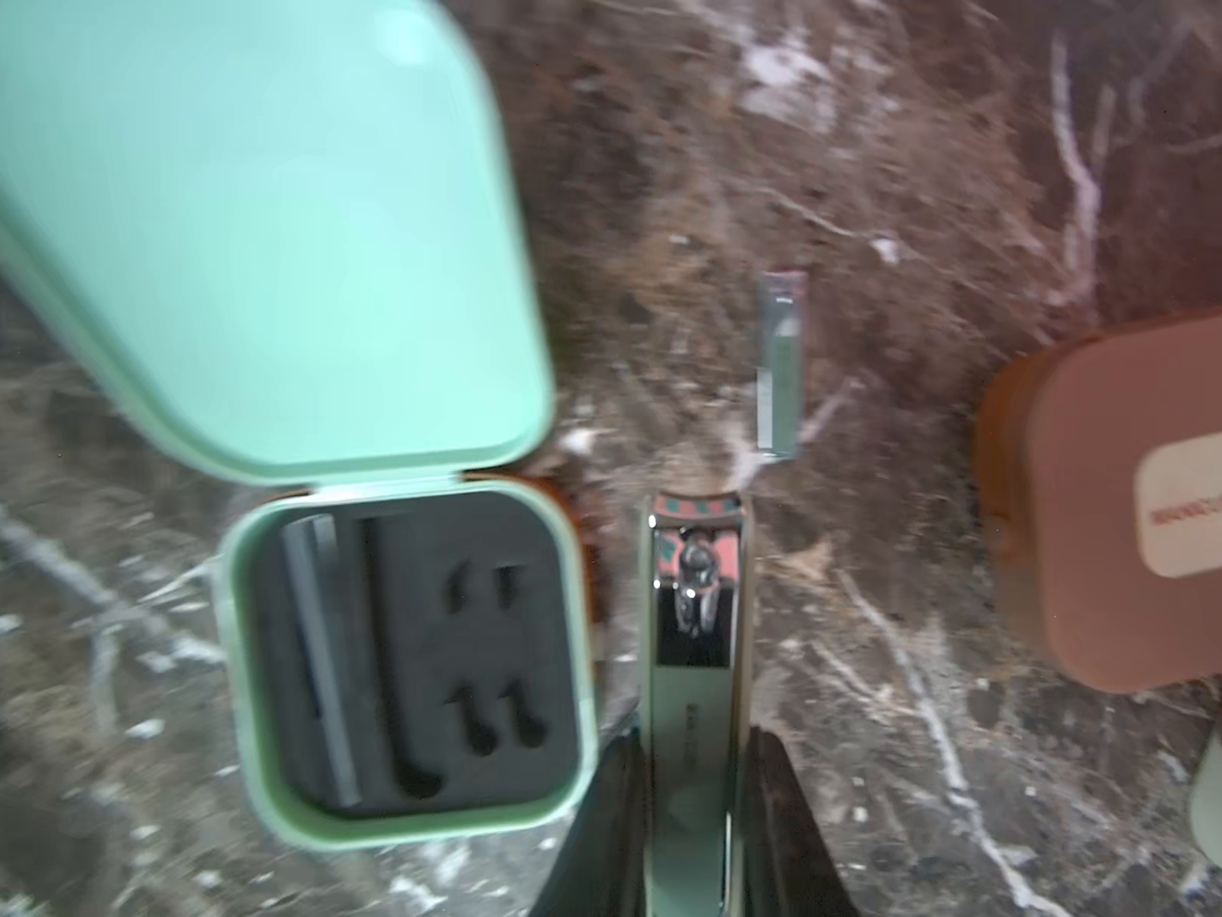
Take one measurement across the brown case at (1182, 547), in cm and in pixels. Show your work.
Actual size: about 10.8 cm
Edges: (1148, 321), (1202, 675)
Size in pixels = sqrt((1202 - 1148)^2 + (675 - 321)^2) = 358 px
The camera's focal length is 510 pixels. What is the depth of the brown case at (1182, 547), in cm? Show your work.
Distance from the camera = focal length * actual size / size in pixels = 510 * 10.8 / 358 = 15.4 cm
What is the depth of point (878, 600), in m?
0.19
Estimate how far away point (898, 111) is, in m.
0.17
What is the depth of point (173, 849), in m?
0.18
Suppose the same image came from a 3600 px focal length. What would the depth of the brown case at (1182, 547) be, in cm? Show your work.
Distance from the camera = focal length * actual size / size in pixels = 3600 * 10.8 / 358 = 108.6 cm
